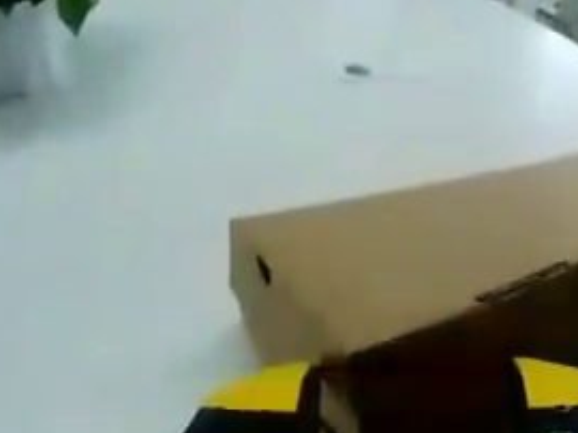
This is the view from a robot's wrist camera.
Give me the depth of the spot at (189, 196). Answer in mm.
approximately 402 millimeters
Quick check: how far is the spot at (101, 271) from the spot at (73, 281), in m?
approximately 0.025 meters
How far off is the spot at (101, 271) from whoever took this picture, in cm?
approximately 33.2 centimeters
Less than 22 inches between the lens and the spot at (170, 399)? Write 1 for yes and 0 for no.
1
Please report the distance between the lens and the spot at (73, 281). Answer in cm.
approximately 32.2 centimeters
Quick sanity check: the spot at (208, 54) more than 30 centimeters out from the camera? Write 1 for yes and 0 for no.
1
